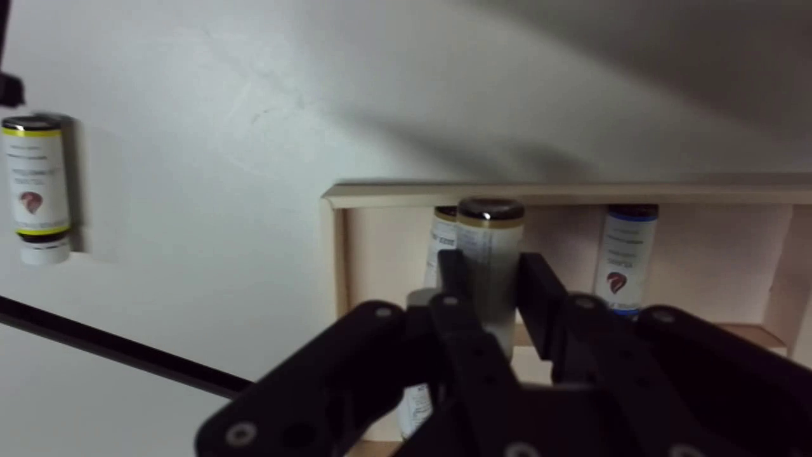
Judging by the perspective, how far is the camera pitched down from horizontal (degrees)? 72 degrees
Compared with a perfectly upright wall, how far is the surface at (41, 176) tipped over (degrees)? 57 degrees
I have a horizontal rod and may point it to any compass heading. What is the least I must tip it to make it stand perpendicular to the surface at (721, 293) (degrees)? 89 degrees
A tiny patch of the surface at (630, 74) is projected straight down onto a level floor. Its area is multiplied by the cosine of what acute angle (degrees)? 0 degrees
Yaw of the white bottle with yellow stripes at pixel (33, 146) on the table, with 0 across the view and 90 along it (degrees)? 83 degrees
